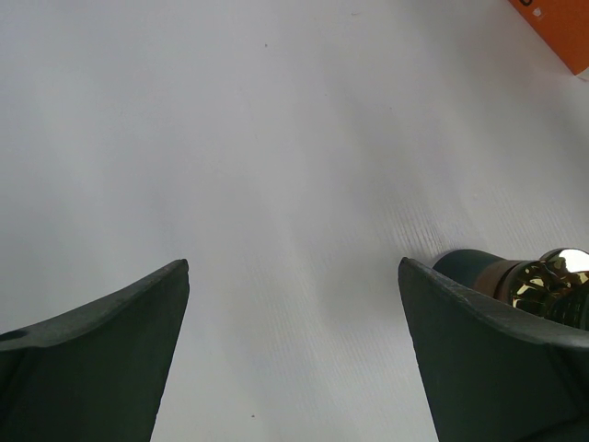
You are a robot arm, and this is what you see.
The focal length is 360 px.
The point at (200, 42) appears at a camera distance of 15 inches.
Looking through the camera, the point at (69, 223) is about 14 inches away.
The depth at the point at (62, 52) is 14 inches.
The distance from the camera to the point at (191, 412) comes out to 14 inches.
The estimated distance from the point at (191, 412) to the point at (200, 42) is 15 inches.
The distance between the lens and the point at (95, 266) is 14 inches.
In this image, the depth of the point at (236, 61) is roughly 15 inches.
